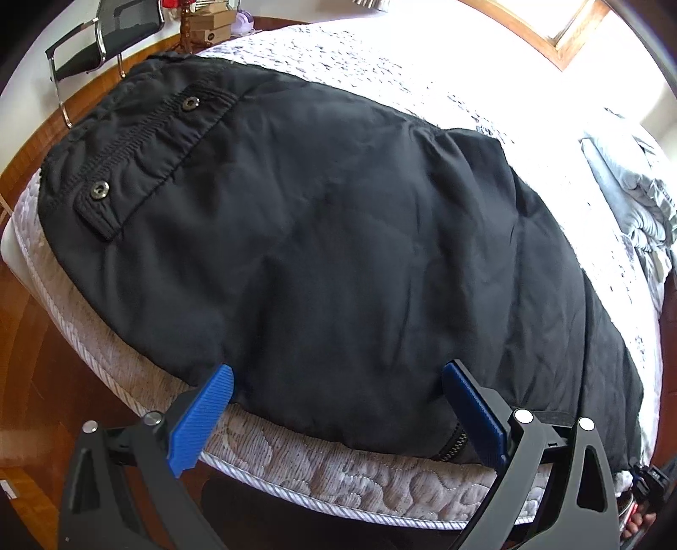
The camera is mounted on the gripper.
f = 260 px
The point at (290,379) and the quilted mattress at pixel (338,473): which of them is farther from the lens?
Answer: the quilted mattress at pixel (338,473)
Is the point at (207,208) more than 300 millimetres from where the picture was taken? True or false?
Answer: false
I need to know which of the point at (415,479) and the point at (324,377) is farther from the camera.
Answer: the point at (415,479)
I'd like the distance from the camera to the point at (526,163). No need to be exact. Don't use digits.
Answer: four hundred five millimetres
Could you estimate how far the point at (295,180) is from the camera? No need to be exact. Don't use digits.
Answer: one hundred forty-four millimetres
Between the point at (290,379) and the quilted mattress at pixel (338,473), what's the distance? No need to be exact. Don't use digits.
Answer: ninety-four millimetres
